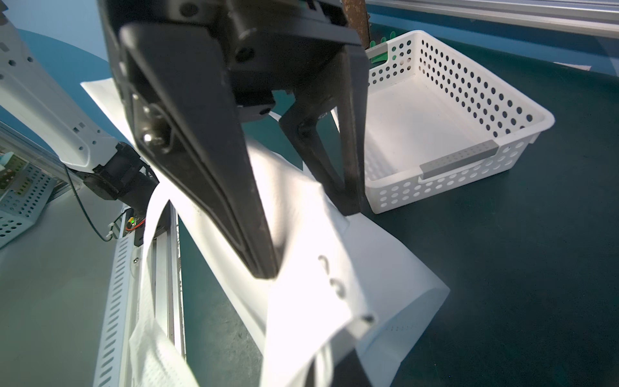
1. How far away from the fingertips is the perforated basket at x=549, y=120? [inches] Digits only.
12.3
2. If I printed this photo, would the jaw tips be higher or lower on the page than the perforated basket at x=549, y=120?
lower
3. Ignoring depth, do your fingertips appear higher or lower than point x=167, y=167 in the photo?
lower
